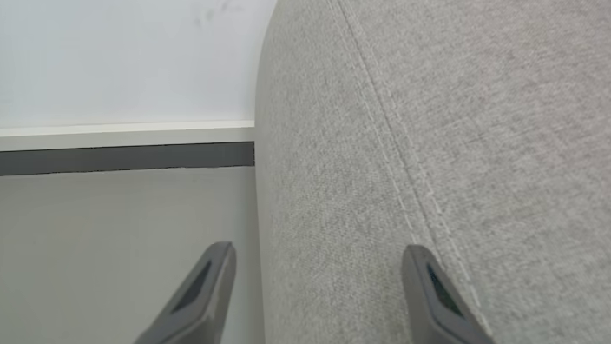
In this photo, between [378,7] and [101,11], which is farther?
[101,11]

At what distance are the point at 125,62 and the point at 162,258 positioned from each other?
21.9 centimetres

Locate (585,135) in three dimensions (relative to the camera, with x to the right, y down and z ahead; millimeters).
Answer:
(72, -10, 107)

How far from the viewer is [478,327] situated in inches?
3.00

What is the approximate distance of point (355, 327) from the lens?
0.109 metres

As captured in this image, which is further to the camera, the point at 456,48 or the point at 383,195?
the point at 456,48

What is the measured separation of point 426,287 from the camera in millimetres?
87

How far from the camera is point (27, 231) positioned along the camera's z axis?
490 millimetres

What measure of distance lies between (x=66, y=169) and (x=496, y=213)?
584 mm

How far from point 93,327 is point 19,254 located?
0.449 feet

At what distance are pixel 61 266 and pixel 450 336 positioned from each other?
0.485m

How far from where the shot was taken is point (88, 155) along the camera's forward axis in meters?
0.556

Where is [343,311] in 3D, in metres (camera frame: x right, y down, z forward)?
(0.010, 0.039, 0.115)

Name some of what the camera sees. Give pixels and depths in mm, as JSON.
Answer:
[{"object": "dark skirting", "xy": [12, 162], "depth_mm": 549}]

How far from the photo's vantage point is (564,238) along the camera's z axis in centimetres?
9.0

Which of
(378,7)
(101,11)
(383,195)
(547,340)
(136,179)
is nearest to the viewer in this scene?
(547,340)

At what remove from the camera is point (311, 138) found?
0.171 metres

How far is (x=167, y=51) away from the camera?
1.590 ft
